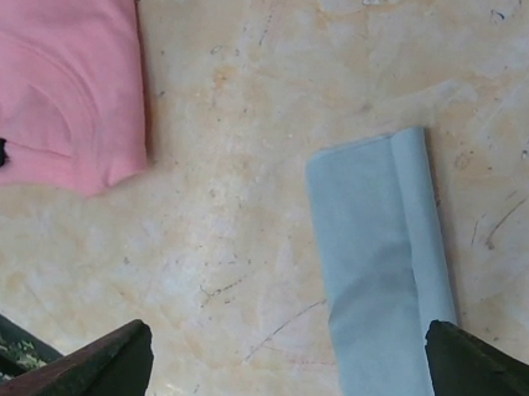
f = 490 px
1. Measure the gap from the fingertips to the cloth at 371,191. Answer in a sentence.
The cloth at 371,191 is 11.1 cm away.
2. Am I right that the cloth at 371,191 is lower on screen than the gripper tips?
No.
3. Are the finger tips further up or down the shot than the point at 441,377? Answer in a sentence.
The finger tips are further up in the shot.
